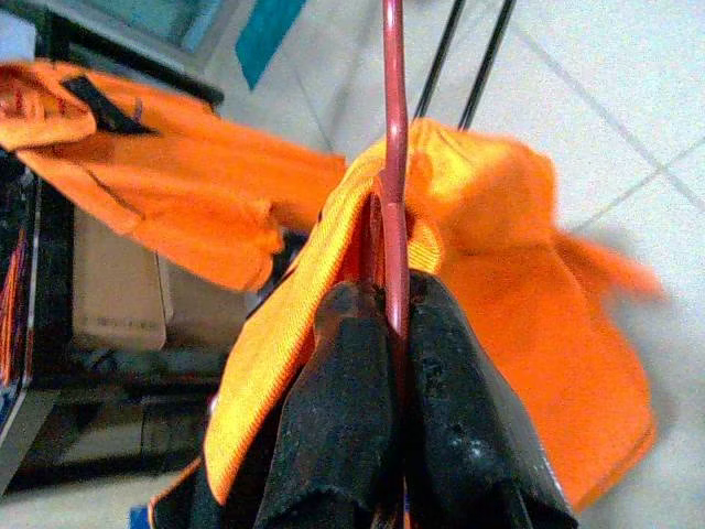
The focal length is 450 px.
In this image, the depth of point [343, 295] is roughly 8 centimetres.
Ranking point [118, 337] and point [663, 466] by depth, the farther comes out as point [118, 337].
Of point [678, 196] and point [87, 280], nearest the camera position is point [678, 196].
The distance of point [150, 332] from point [118, 337] is about 7 centimetres.
The scene depth at point [150, 332] is 101 centimetres.
The estimated depth of point [396, 225] from the camera is 9 centimetres.
